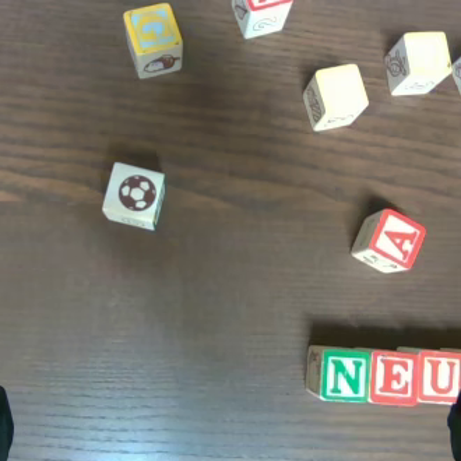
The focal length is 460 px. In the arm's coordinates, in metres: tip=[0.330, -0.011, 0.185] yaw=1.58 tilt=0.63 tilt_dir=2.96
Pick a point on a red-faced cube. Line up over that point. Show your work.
Red-faced cube: pixel (386, 249)
Where the gripper would land: (183, 355)
Gap right in the picture ≈ 0.120 m
Gap up in the picture ≈ 0.065 m
Picture right, in the arm's axes = (cos(yaw), sin(yaw)) = (cos(1.58), sin(1.58)) = (-0.009, 1.000)
Picture up, in the arm's axes = (-sin(yaw), cos(yaw)) = (-1.000, -0.009)
Move = gap right × picture right + gap up × picture up = 0.120 × (-0.009, 1.000) + 0.065 × (-1.000, -0.009) = (-0.066, 0.119) m
Target = tip + move = (0.330, -0.011) + (-0.066, 0.119) = (0.264, 0.108) m
Distance to move = √((-0.066)² + 0.119²) = 0.136 m
Lined up to begin with (within 0.02 m)? 0.136 ≥ 0.02, so no
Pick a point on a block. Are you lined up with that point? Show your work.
Block: pixel (150, 23)
Where the gripper would land: (183, 355)
Gap right in the picture ≈ -0.027 m
Gap up in the picture ≈ 0.201 m
Picture right, in the arm's axes = (cos(yaw), sin(yaw)) = (cos(1.58), sin(1.58)) = (-0.009, 1.000)
Picture up, in the arm's axes = (-sin(yaw), cos(yaw)) = (-1.000, -0.009)
Move = gap right × picture right + gap up × picture up = -0.027 × (-0.009, 1.000) + 0.201 × (-1.000, -0.009) = (-0.201, -0.029) m
Target = tip + move = (0.330, -0.011) + (-0.201, -0.029) = (0.129, -0.040) m
Distance to move = √((-0.201)² + (-0.029)²) = 0.203 m
Lined up (within 0.02 m)? 0.203 ≥ 0.02, so no
